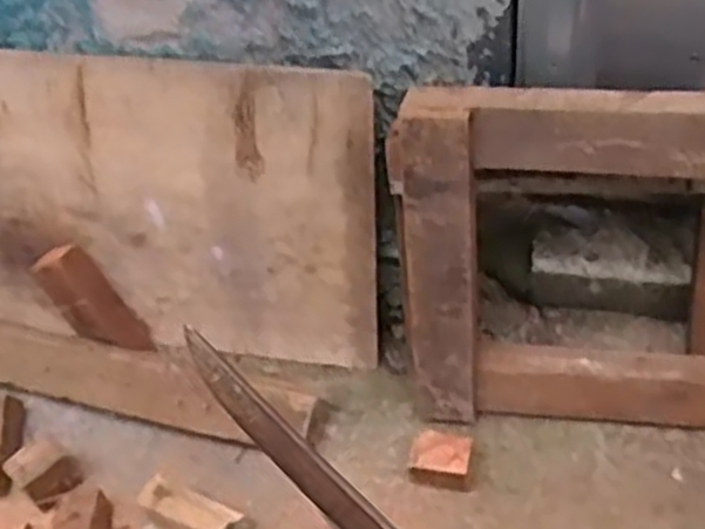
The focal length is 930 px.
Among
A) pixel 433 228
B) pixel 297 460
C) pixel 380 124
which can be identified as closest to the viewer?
pixel 297 460

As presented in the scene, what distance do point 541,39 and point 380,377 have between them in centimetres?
41.9

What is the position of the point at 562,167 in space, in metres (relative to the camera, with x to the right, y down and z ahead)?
(0.176, -0.081, 0.761)

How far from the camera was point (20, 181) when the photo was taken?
99.5cm

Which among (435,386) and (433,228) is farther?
(435,386)

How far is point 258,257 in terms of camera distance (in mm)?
980

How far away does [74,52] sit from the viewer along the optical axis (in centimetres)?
90.5

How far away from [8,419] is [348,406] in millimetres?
349

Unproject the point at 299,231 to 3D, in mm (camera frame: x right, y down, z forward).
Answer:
(-53, -34, 954)

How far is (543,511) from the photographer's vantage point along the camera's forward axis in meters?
0.896

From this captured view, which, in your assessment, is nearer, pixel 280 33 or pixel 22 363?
pixel 280 33

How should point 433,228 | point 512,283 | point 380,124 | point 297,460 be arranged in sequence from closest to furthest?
1. point 297,460
2. point 433,228
3. point 380,124
4. point 512,283

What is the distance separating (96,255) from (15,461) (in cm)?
22.2

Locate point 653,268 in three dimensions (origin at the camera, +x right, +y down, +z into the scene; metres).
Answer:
(0.312, 0.004, 0.940)

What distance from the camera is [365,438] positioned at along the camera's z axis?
956 mm

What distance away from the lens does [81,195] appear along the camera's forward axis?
3.238 ft

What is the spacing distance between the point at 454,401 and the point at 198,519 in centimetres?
26.3

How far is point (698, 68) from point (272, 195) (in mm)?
427

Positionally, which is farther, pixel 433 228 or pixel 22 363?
pixel 22 363

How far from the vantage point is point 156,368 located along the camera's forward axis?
96.7cm

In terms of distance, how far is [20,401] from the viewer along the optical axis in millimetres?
1018

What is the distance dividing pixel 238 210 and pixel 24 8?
27.7 centimetres

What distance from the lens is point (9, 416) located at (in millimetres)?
997
